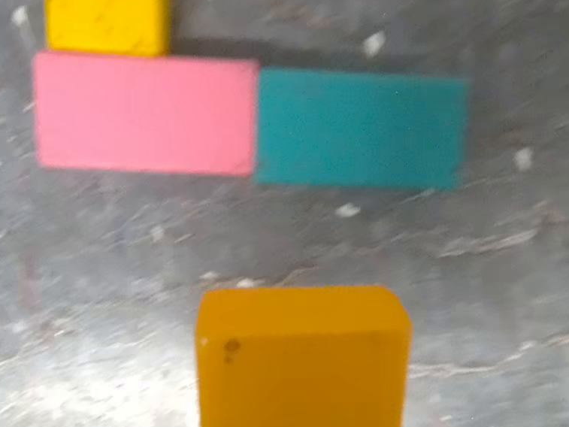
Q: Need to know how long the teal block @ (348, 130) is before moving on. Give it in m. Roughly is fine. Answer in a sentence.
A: At full length, the teal block @ (348, 130) measures close to 0.06 metres.
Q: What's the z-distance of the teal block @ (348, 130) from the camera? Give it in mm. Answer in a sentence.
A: In camera coordinates, the teal block @ (348, 130) has a depth of 148 millimetres.
